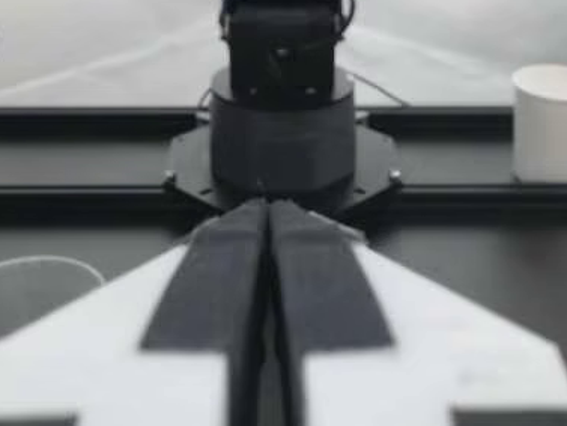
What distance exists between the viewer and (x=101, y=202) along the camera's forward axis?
77.1 cm

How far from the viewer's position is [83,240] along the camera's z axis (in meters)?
0.733

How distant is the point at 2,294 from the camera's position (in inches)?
23.47

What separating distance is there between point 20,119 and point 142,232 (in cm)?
23.0

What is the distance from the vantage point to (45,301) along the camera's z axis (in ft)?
2.005

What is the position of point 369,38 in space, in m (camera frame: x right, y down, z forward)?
(0.092, -0.188, 1.028)

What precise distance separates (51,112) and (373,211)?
33.3 centimetres

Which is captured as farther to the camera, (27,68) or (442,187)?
(27,68)

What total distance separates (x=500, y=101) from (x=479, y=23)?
0.085m

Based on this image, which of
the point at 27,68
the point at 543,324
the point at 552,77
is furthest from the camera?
the point at 27,68

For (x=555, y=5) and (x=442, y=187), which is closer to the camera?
(x=442, y=187)

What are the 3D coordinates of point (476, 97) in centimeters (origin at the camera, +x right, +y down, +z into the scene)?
(20.5, -12.4, 102.1)

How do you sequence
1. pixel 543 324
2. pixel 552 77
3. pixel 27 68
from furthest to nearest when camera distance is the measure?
pixel 27 68 > pixel 552 77 > pixel 543 324

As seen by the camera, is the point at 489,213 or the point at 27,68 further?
the point at 27,68

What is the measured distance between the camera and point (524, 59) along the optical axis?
0.996 metres

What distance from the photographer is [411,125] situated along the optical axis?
90.2cm

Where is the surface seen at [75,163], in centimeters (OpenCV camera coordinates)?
(-18.2, -4.4, 84.0)

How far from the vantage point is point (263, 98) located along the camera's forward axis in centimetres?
73.0

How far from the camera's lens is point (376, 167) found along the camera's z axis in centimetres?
78.6

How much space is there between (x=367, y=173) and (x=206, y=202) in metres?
0.134

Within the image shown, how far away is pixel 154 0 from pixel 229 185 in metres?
0.340

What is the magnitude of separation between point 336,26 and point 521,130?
8.05 inches

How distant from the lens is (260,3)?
0.690 m
